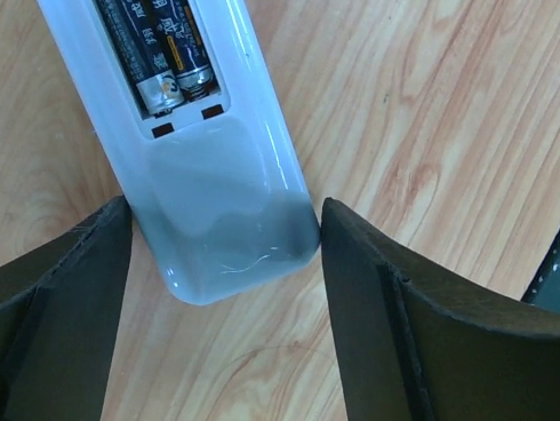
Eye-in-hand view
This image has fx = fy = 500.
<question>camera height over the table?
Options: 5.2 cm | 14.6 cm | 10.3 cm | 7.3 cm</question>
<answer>14.6 cm</answer>
